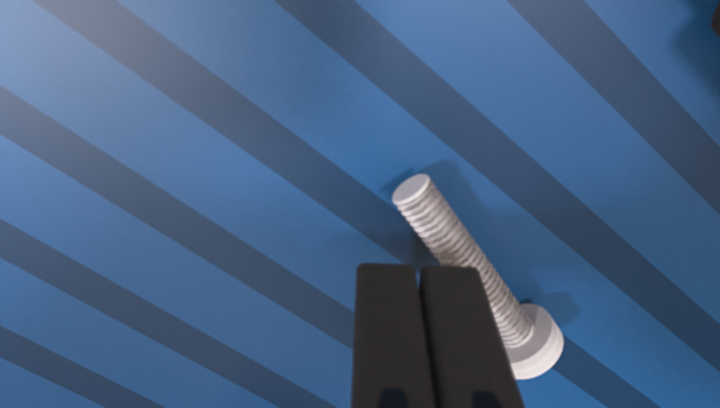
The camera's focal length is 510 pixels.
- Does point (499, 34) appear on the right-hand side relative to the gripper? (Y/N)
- Y
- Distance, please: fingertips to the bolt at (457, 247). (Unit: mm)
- Something like 12mm.
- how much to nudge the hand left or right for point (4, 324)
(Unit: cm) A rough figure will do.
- Roughly 9cm left for point (4, 324).
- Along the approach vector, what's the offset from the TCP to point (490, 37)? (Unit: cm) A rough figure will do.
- Point (490, 37): 2cm.
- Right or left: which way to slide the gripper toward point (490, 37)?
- Confirmed: right.
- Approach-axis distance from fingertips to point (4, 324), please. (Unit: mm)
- About 13mm along the axis.
